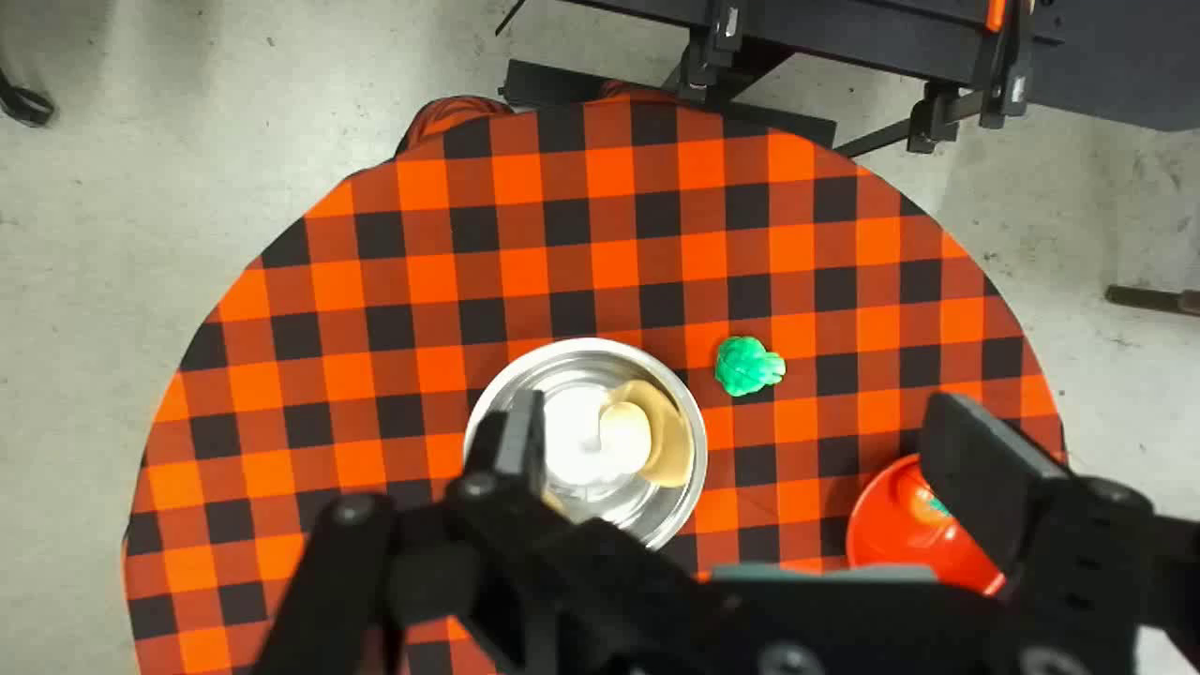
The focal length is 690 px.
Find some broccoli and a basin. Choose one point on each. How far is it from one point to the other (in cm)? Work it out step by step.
Broccoli: at (747, 366), depth ≈ 61.8 cm
Basin: at (525, 364), depth ≈ 56.8 cm
Offset across the image ≈ 19.4 cm
Depth offset = 61.8 - 56.8 = 5.0 cm
Straight-line distance = sqrt(offset across the image^2 + depth offset^2) = sqrt(19.4^2 + 5.0^2) = 20.0 cm
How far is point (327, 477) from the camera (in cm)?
63.6
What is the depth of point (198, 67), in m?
1.250
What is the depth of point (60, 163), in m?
1.256
